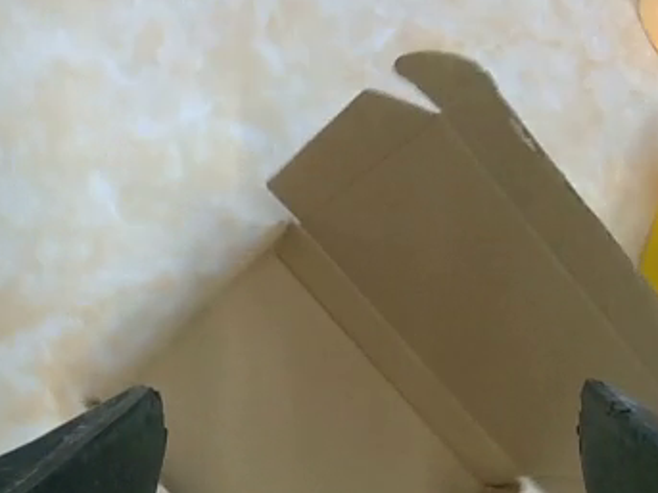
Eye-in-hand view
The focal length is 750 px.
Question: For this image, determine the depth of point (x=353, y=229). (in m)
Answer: Somewhere near 0.35m.

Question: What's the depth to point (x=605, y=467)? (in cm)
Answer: Approximately 13cm.

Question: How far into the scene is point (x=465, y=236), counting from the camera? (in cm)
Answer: Estimated at 31cm.

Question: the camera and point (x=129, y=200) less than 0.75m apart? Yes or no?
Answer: Yes

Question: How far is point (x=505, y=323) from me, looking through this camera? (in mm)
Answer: Maybe 325mm.

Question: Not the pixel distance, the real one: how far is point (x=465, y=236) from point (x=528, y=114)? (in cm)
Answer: It's about 27cm.

